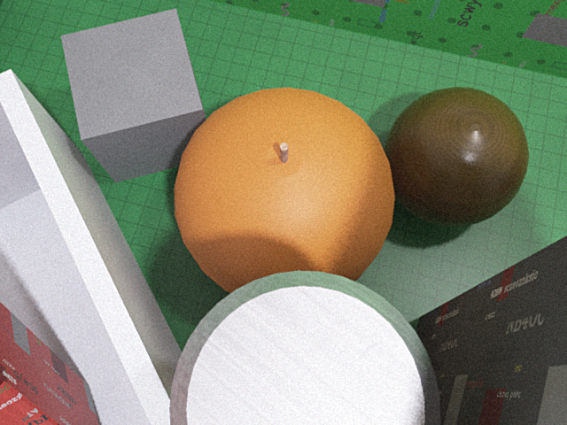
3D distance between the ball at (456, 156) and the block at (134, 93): 0.124 m.
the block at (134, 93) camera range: 0.226 m.
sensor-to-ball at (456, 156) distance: 0.211 m.
